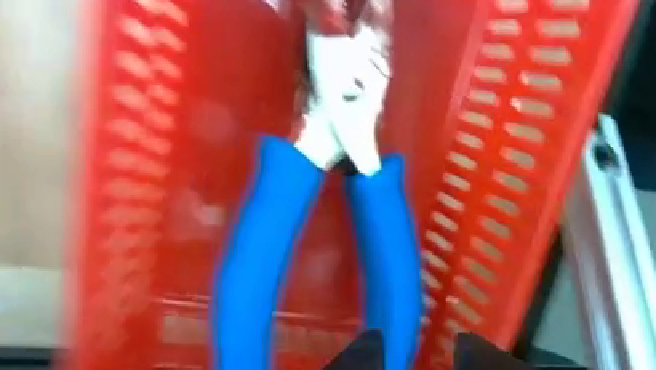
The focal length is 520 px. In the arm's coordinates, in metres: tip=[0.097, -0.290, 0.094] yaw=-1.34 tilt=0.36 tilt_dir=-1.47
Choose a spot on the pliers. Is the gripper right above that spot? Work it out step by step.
Pliers: at (348, 53)
Spot straight below the gripper: (317, 227)
Offset right in the picture ≈ 0.007 m
Offset up in the picture ≈ 0.057 m
Picture right, in the arm's axes = (cos(yaw), sin(yaw)) = (cos(-1.34), sin(-1.34)) = (0.229, -0.973)
Picture up, in the arm's axes = (-sin(yaw), cos(yaw)) = (0.973, 0.229)
Move = offset right × picture right + offset up × picture up = 0.007 × (0.229, -0.973) + 0.057 × (0.973, 0.229) = (0.057, 0.006) m
Target = tip + move = (0.097, -0.290) + (0.057, 0.006) = (0.154, -0.284) m
Length of the move = √(0.057² + 0.006²) = 0.057 m
Lined up (within 0.02 m)? 0.057 ≥ 0.02, so no
